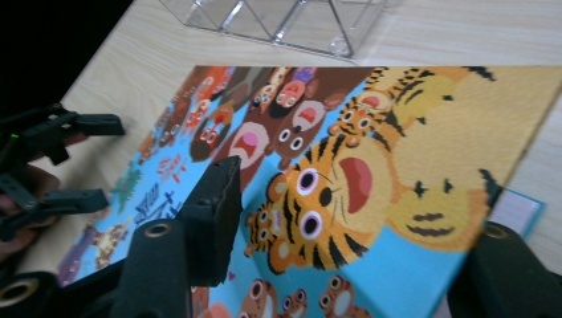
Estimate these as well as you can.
- The point at (334, 56) from the point at (92, 155), distance? (in cm)
= 29.2
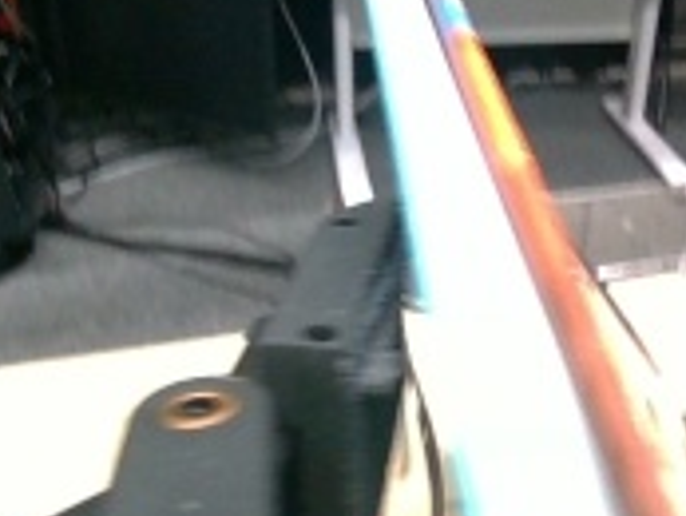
- The point at (220, 200) from the point at (307, 196), distance? (in cm)
= 18.3
